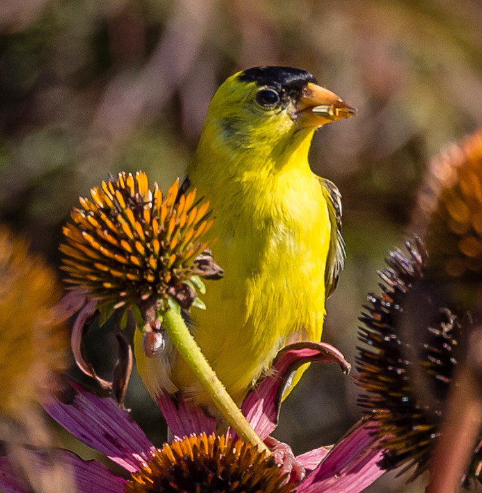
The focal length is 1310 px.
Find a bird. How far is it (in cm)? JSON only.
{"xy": [260, 230], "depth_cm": 33.8}
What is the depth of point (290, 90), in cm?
35.7
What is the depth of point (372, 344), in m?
0.27
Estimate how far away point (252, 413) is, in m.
0.30
